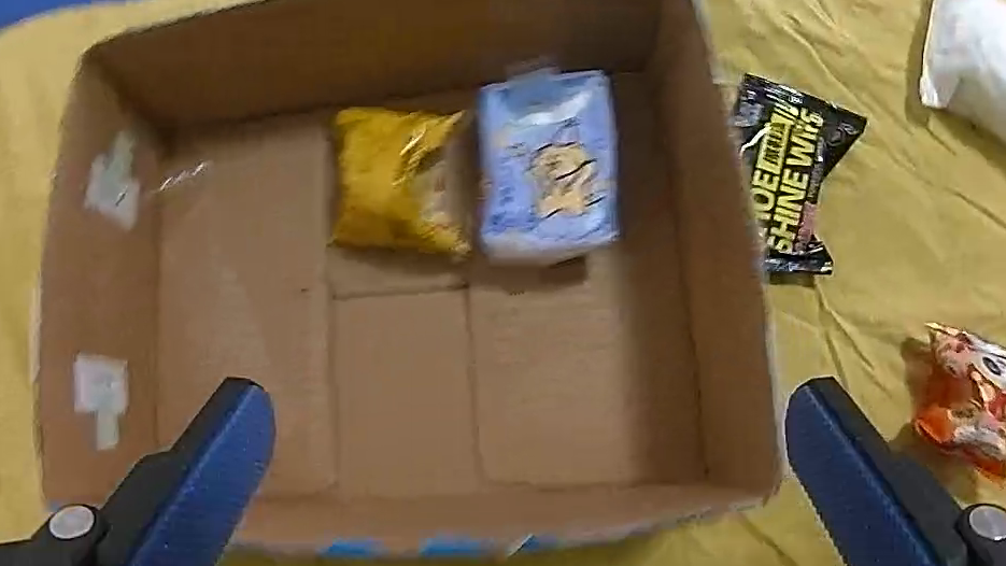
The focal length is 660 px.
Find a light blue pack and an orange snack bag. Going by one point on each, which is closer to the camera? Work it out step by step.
Light blue pack: at (548, 168), depth ≈ 32.8 cm
Orange snack bag: at (967, 398), depth ≈ 28.8 cm
Depths: 28.8 < 32.8
Closer: orange snack bag
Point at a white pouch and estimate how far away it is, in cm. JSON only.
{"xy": [988, 64], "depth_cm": 35.0}
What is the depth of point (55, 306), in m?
0.270
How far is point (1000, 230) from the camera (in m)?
0.349
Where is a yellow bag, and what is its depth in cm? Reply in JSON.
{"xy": [399, 177], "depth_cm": 33.7}
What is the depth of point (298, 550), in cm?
21.1
